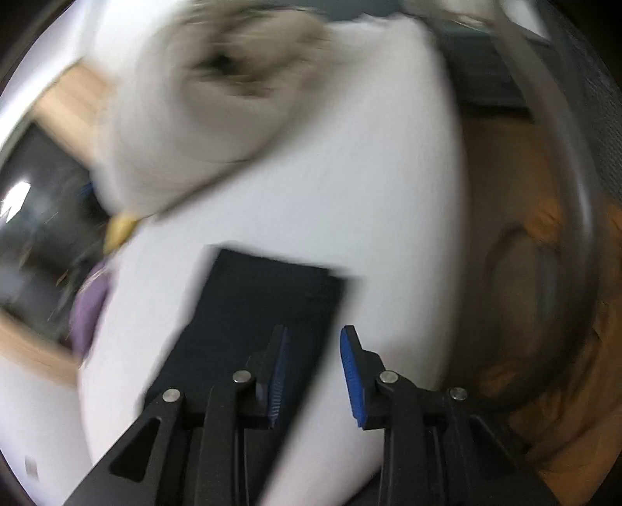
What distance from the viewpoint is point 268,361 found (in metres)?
0.093

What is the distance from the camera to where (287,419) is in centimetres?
14.6

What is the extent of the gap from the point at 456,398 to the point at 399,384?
0.076 feet

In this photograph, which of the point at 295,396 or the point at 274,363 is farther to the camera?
the point at 295,396

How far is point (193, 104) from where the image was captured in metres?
0.259

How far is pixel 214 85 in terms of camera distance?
0.262m

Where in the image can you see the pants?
(264, 307)

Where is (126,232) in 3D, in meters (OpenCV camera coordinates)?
(-0.910, -0.178, 0.915)

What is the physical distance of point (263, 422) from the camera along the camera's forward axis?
68mm

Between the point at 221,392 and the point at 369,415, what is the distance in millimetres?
51

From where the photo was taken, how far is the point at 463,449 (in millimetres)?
44

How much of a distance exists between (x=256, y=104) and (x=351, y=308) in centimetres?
35.0

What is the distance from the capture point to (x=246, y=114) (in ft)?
1.036

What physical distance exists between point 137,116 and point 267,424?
1.452ft

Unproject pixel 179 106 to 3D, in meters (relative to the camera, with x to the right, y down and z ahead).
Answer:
(-0.191, -0.234, 0.250)

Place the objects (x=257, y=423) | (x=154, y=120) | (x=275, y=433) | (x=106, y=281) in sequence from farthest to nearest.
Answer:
(x=106, y=281) > (x=154, y=120) > (x=275, y=433) > (x=257, y=423)

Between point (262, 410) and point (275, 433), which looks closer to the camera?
point (262, 410)

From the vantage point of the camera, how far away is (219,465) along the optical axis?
0.138ft
